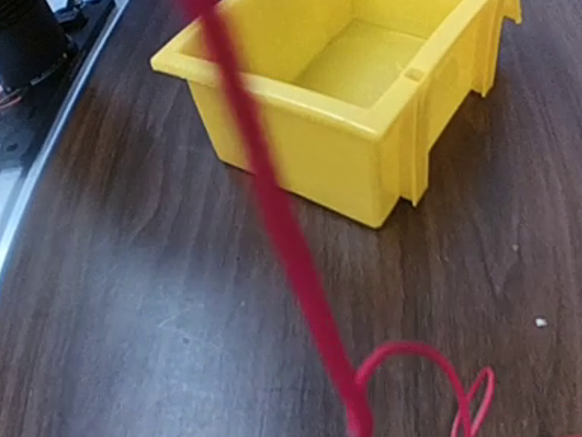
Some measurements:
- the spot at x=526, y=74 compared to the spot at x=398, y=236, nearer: The spot at x=398, y=236.
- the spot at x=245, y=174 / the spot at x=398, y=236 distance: 3.6 inches.
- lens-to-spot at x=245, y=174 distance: 10.9 inches.
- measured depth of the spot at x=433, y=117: 9.2 inches.
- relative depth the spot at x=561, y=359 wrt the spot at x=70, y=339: -2.0 inches.
